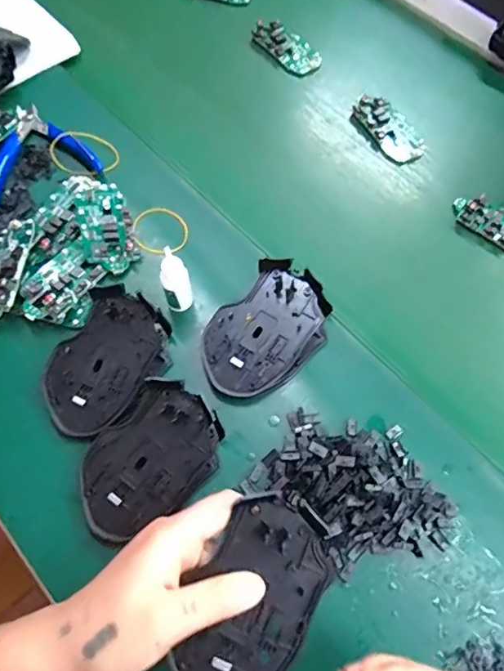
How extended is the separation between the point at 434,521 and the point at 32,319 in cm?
35.4

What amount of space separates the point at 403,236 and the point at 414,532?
0.933 ft

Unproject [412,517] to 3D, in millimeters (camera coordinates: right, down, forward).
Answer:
(115, 131, 340)

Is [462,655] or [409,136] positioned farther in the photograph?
[409,136]

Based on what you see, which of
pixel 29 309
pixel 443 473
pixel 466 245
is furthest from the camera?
pixel 466 245

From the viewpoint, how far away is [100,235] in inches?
16.93

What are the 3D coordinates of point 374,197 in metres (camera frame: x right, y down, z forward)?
(0.126, -0.141, 0.489)

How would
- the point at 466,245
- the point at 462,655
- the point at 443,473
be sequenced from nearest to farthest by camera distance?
the point at 462,655, the point at 443,473, the point at 466,245

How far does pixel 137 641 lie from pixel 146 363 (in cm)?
19.0

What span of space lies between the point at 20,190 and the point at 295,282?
287 mm

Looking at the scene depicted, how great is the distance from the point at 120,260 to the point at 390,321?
276 millimetres

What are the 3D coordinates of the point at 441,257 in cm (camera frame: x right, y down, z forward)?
(19.0, -7.8, 47.8)

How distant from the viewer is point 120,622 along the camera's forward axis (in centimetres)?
24.0

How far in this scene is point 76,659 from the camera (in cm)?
24.1

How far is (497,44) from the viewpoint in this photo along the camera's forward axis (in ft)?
1.813

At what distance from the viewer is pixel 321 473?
0.341m

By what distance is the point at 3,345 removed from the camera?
15.86 inches

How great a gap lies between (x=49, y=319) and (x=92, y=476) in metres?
0.138

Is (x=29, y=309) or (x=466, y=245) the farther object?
(x=466, y=245)

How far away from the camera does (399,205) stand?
48.7cm

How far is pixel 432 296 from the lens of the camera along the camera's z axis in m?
0.484

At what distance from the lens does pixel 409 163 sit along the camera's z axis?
50.3 centimetres

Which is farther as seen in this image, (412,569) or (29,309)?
(29,309)
